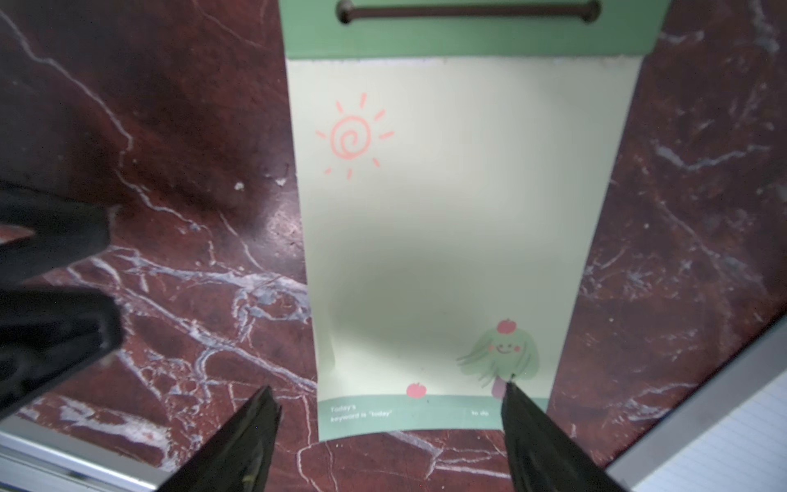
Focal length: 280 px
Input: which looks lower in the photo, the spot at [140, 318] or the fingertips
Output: The fingertips.
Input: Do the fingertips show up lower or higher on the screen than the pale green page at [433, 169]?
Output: Lower.
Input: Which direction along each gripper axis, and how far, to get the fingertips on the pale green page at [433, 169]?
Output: 1.3 centimetres right, 6.9 centimetres up and 1.8 centimetres forward.
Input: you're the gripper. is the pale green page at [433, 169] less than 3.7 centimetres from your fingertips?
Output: Nope.
